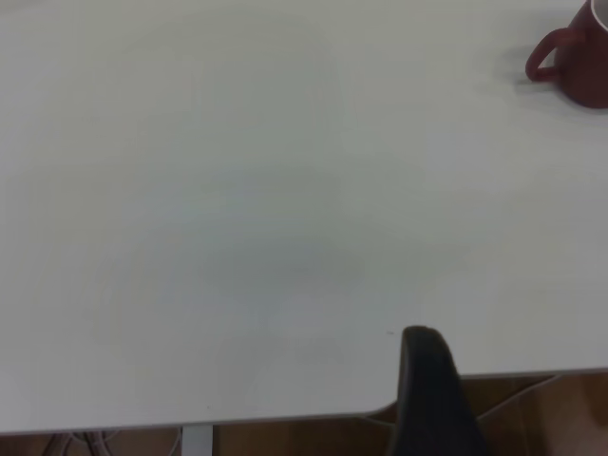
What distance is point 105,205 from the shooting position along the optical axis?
48.5 cm

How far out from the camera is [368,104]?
20.87 inches

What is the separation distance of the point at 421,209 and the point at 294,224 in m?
0.106

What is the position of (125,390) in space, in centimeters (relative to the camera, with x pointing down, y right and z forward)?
(11.3, -13.3, 42.2)

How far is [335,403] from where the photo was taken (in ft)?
1.382

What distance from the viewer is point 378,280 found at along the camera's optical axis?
0.460 metres

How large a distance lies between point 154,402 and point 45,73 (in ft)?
1.066

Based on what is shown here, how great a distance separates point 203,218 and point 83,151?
0.126m

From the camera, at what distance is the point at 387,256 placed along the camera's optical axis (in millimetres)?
468

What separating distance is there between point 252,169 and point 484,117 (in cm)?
21.4

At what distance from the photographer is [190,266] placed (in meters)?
0.463

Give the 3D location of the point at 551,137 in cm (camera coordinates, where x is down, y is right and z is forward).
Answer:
(-8.6, 21.3, 51.8)

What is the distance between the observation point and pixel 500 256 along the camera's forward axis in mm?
469

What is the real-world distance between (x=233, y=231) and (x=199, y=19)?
0.233 m

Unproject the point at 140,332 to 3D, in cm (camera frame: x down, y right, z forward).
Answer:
(7.3, -12.8, 44.0)

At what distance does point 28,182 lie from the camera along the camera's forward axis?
0.494 metres

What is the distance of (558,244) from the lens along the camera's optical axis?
18.68 inches

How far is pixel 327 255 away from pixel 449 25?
0.273 metres
